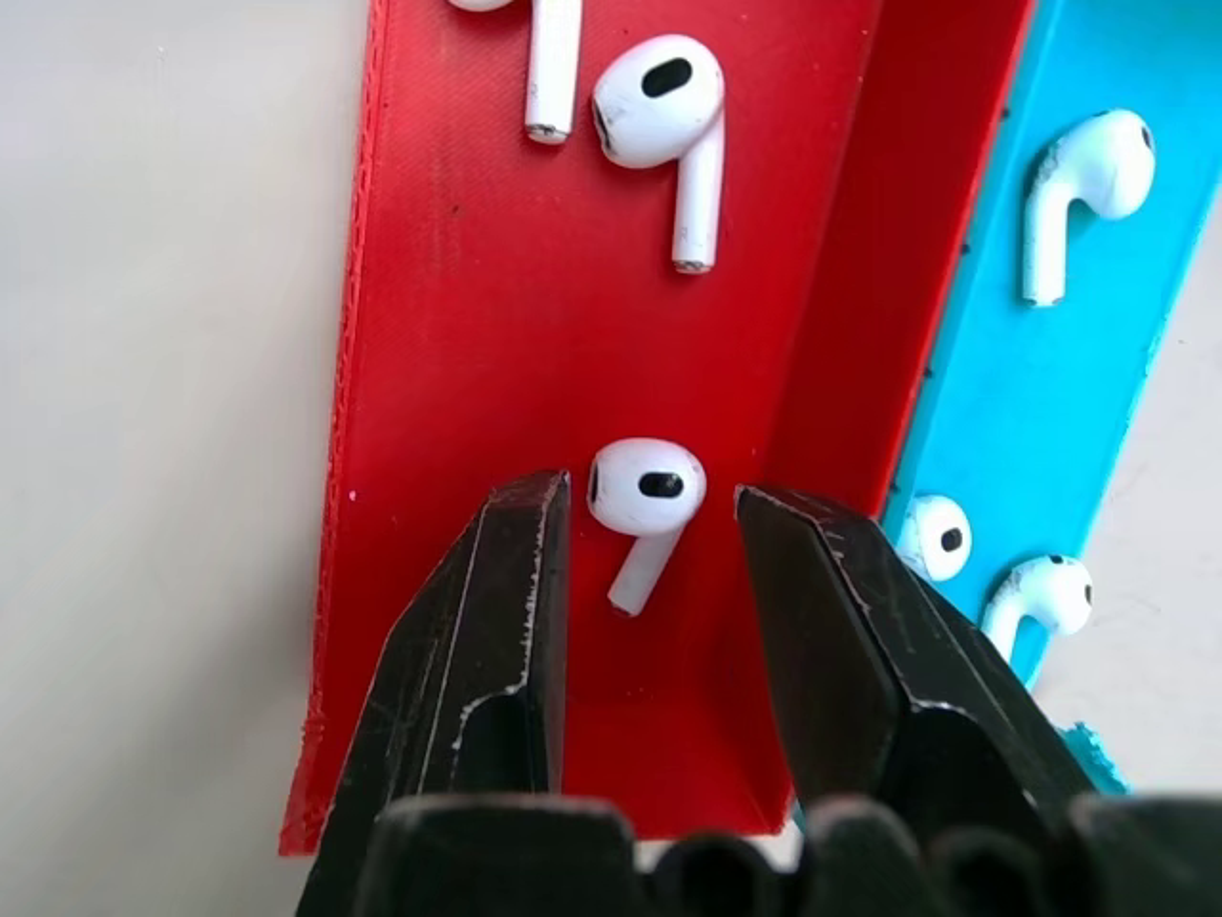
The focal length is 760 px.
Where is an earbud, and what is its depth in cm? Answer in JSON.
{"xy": [659, 100], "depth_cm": 9.5}
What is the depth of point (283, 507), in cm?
11.0
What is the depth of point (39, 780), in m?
0.113
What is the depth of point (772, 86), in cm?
10.7
